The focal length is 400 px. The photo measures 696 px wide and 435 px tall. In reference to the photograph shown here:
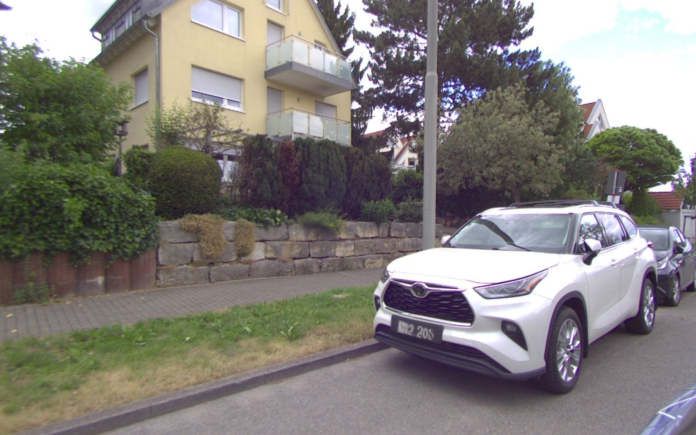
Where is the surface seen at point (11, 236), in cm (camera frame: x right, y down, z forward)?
(-502, 27, 597)

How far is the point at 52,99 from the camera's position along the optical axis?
777cm

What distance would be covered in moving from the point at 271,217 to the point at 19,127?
16.3ft

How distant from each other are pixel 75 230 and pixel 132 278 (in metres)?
1.24

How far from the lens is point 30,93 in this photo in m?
7.33

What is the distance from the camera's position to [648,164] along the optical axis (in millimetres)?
29854

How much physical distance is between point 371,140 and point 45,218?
25.8 meters

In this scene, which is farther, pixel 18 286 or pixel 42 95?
pixel 42 95

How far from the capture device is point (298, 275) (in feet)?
30.2

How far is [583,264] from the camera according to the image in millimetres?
3918

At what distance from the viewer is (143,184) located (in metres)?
7.89

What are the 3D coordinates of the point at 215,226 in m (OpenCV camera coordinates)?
(-2.73, 0.18, 8.20)

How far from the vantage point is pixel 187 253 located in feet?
25.6

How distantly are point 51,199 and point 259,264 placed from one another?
12.8 ft

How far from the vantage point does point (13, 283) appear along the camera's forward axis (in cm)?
614

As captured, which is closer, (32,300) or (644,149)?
(32,300)

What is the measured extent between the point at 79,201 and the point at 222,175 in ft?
10.4

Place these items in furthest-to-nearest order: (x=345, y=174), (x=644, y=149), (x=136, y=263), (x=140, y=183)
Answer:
(x=644, y=149), (x=345, y=174), (x=140, y=183), (x=136, y=263)

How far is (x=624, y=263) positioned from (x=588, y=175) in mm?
20618

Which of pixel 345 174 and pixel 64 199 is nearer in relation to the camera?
pixel 64 199

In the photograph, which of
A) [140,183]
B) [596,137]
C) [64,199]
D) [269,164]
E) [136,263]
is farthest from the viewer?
[596,137]

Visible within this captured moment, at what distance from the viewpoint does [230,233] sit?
847 centimetres

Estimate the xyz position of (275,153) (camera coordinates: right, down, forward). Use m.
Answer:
(-1.73, -1.45, 9.35)
